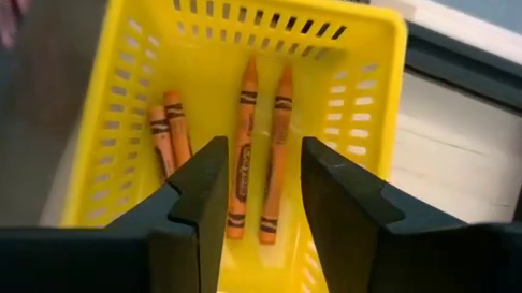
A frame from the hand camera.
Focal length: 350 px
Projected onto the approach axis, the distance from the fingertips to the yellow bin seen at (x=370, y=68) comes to 50 millimetres.
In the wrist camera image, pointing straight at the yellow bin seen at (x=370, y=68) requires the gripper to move up.
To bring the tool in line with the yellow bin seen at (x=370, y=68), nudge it right.
